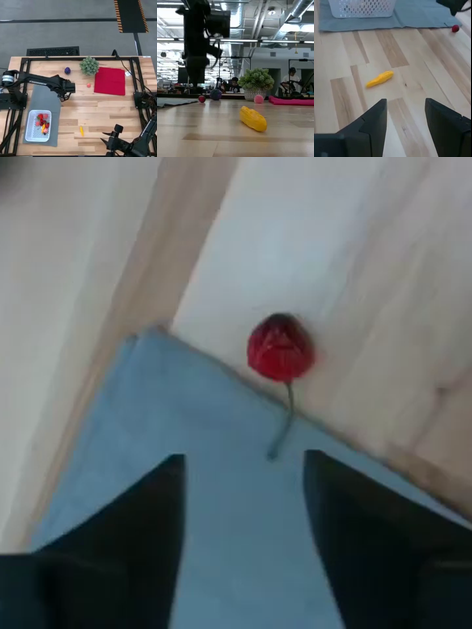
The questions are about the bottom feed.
For the hand to aim right at the red cherry at (280, 350), up or down according to its camera?
up
What is the depth value of the red cherry at (280, 350) (centimeters)? Roughly is fine.
15
Please say if the red cherry at (280, 350) is on the left or right of the tool.
right
